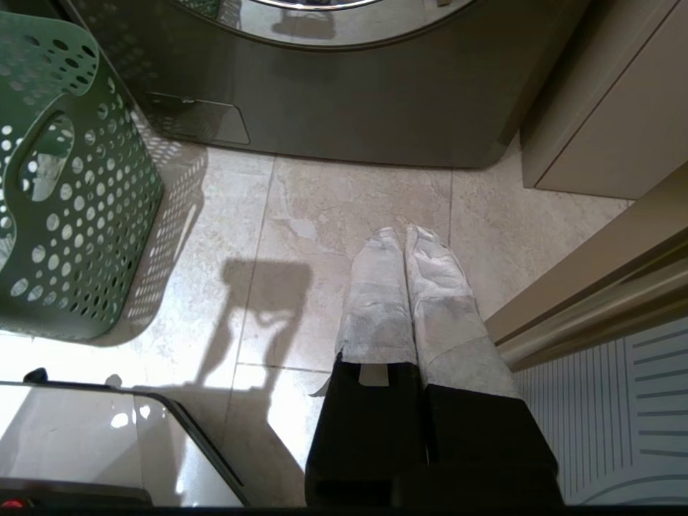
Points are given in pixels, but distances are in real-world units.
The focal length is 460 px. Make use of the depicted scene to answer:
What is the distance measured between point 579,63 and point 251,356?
616 millimetres

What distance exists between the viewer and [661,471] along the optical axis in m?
0.251

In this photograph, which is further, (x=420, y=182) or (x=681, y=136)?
(x=420, y=182)

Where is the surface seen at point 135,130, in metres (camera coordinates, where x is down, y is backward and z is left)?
(-0.177, -0.652, 0.290)

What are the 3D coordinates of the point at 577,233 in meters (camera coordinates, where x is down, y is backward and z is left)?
(-0.042, -0.768, -0.394)

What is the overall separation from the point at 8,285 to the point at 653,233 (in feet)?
1.844

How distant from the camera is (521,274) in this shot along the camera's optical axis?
74.7 cm

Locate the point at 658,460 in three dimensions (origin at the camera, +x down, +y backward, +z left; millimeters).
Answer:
(115, -255, -179)

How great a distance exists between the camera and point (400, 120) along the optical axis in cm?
68.2

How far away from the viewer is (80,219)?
564 mm

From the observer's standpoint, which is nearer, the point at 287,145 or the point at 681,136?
the point at 681,136

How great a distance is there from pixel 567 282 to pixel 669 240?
13.4 cm

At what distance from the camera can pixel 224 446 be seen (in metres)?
0.671

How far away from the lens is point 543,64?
22.46 inches

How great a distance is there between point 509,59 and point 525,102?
102 mm

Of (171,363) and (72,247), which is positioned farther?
(171,363)

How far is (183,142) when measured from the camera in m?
0.836

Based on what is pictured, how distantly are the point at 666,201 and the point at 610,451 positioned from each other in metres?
0.169

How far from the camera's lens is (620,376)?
301 millimetres

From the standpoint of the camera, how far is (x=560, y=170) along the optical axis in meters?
0.727

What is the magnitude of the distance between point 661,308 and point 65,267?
0.591 metres
